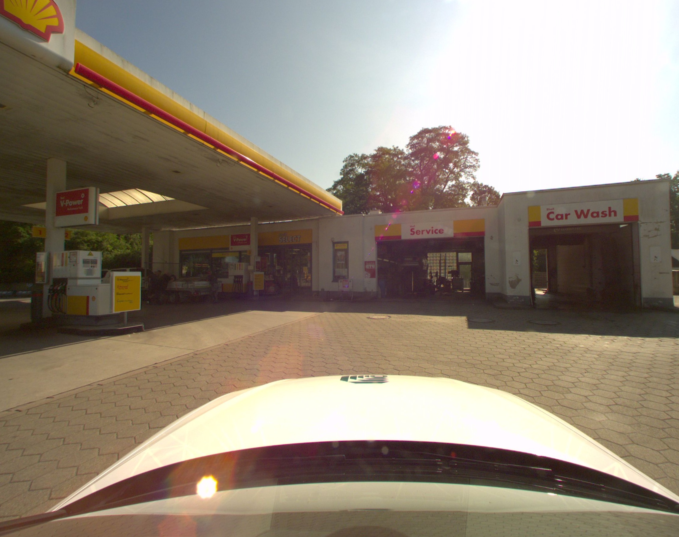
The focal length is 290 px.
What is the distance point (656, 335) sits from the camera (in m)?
5.70

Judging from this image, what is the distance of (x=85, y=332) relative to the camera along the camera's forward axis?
24.1ft

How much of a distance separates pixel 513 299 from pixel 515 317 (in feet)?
10.3

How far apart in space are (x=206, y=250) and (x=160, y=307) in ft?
23.9

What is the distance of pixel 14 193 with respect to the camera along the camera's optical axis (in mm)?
12507

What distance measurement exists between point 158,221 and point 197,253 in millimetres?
3032

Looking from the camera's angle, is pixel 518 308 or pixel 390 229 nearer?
pixel 518 308

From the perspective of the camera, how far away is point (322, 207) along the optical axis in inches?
572

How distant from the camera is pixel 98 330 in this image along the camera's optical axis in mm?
7396

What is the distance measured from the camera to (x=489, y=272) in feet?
43.4

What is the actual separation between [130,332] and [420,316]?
7.92 m

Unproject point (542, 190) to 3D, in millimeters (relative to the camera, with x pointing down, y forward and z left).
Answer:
(-3030, 10684, -7980)

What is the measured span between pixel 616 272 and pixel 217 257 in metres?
21.3

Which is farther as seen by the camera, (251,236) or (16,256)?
(16,256)

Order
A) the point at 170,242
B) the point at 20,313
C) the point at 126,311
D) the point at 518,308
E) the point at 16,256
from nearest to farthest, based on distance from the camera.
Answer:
the point at 126,311, the point at 518,308, the point at 20,313, the point at 170,242, the point at 16,256

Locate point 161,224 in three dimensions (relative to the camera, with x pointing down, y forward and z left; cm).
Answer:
(-279, 1937, 1136)

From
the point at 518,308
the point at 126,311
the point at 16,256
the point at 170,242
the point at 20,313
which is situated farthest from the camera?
the point at 16,256

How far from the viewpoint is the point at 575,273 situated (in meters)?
16.4

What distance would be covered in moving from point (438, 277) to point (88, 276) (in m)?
19.7

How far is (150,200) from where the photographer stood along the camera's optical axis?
16528mm

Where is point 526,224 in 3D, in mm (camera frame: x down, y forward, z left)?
(-1730, 10931, -7463)

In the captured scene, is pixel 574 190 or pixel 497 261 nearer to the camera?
pixel 574 190

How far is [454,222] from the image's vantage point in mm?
13854
